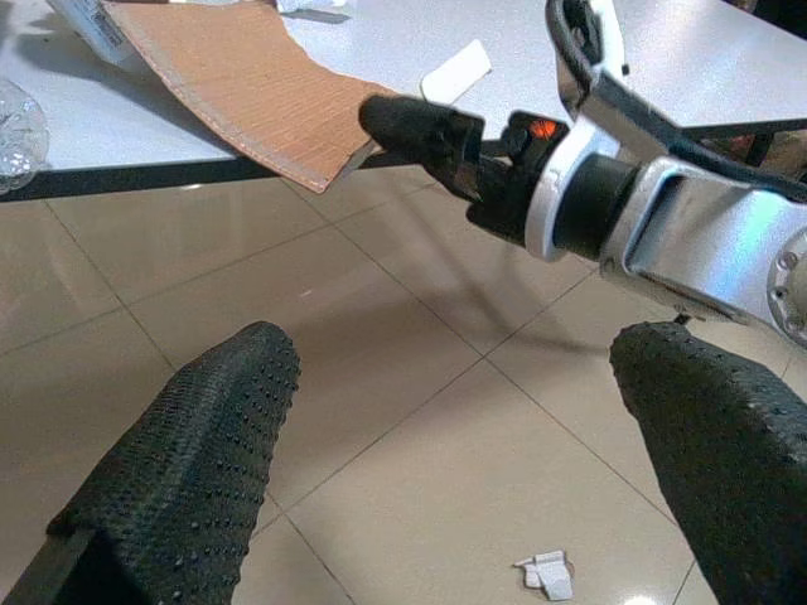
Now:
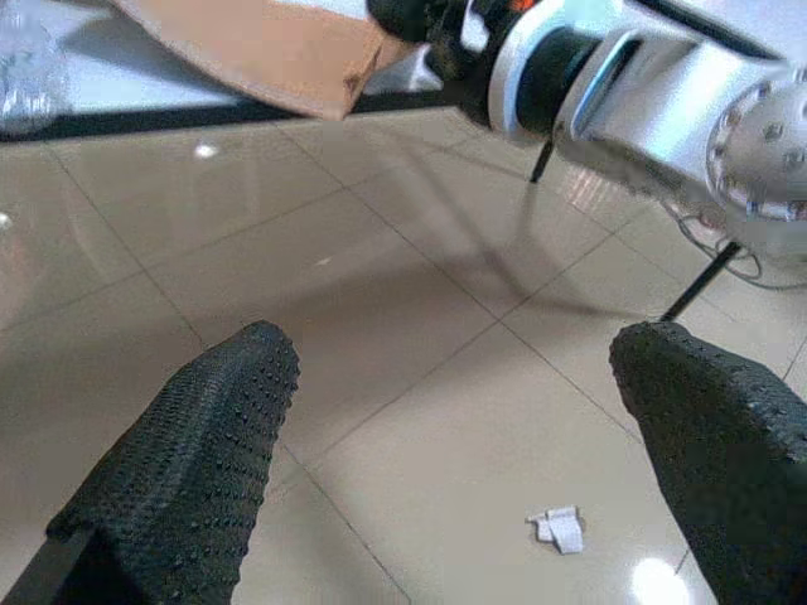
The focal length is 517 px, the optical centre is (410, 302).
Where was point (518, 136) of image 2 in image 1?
moved
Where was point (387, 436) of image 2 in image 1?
[371, 477]
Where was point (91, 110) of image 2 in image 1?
[74, 167]
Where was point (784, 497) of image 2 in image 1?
on the gripper
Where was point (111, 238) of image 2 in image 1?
[91, 272]
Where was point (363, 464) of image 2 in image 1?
[346, 506]
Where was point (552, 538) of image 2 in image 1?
[540, 584]
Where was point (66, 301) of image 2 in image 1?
[41, 337]
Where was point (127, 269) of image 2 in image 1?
[107, 303]
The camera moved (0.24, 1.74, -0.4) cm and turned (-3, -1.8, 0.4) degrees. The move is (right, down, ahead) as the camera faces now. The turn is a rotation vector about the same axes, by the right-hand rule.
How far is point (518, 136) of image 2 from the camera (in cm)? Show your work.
Same point in image 1: it moved, so can't triangulate
Estimated depth ≈ 23.4 cm
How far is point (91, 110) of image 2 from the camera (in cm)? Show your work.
Same point in image 1: (74, 167)
Lens distortion: small
Corrected for the turn = (74, 167) rotated by (3, 1.8, -0.4) degrees = (91, 143)
Shift in y = 143 - 110 = 33 px
Pixels from centre = 143 - 302 = -159 px
Depth = (focal length * move down - pixels from centre * move ahead) / shift = (517 * 1.74 - (-159) * (-0.4)) / 33 = (899.58 - 63.6) / 33 = 835.98 / 33 = 25.3 cm
